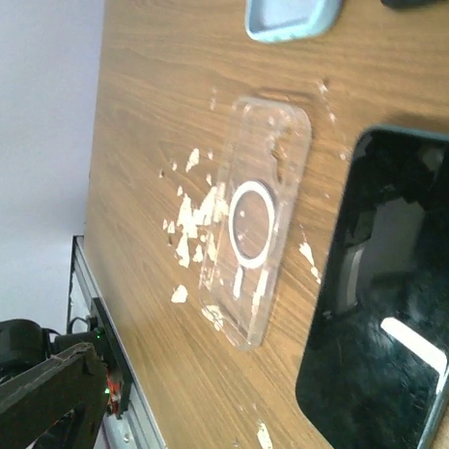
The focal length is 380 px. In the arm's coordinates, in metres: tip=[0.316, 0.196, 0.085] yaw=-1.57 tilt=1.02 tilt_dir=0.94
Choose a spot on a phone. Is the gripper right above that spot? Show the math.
Phone: at (429, 212)
Spot straight below the gripper: (428, 330)
Offset right in the image ≈ 0.002 m
Offset up in the image ≈ 0.042 m
Image right, in the arm's axes = (cos(yaw), sin(yaw)) = (cos(-1.57), sin(-1.57)) = (0.001, -1.000)
Image up, in the arm's axes = (-sin(yaw), cos(yaw)) = (1.000, 0.001)
Move = offset right × image right + offset up × image up = 0.002 × (0.001, -1.000) + 0.042 × (1.000, 0.001) = (0.042, -0.002) m
Target = tip + move = (0.316, 0.196) + (0.042, -0.002) = (0.358, 0.194) m
Length of the move = √(0.042² + (-0.002)²) = 0.042 m
Lined up (within 0.02 m)? 0.042 ≥ 0.02, so no
